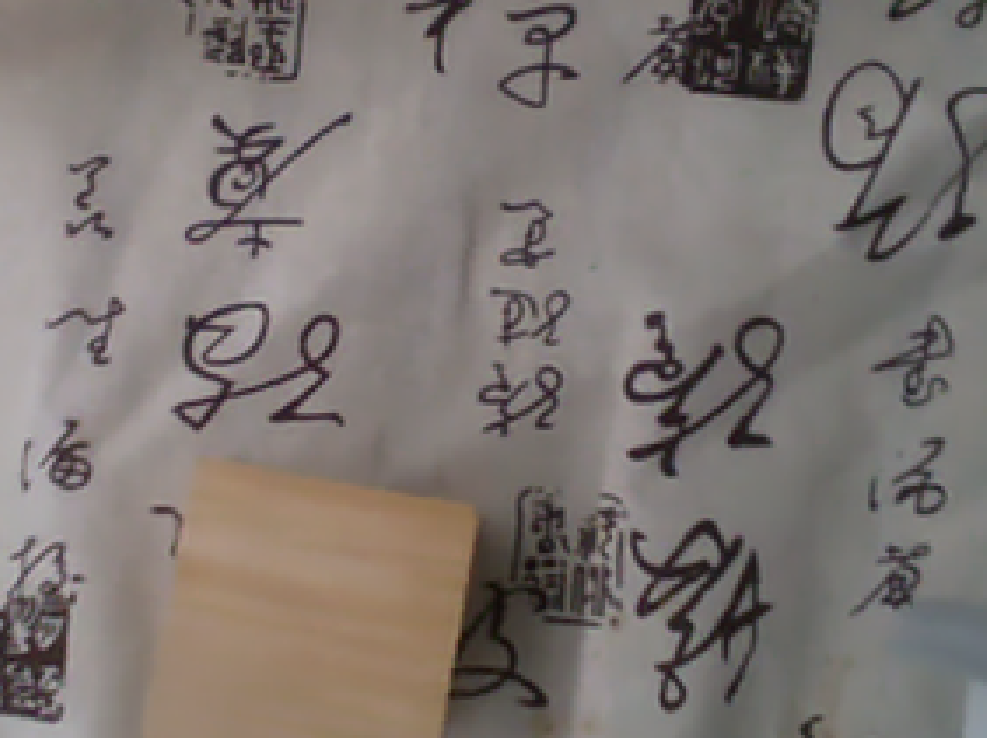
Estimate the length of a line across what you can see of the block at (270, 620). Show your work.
Physical size ≈ 5.9 cm
Endpoints: (169, 603), (455, 653)
Apparent size = sqrt((455 - 169)^2 + (653 - 603)^2) = 290 px
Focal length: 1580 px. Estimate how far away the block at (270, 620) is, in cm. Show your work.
Depth = focal length * physical size / apparent size = 1580 * 5.9 / 290 = 32.1 cm
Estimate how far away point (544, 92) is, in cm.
38.4
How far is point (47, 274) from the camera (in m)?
0.38
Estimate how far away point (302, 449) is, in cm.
37.6
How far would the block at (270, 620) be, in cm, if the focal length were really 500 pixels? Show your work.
Depth = focal length * physical size / apparent size = 500 * 5.9 / 290 = 10.2 cm
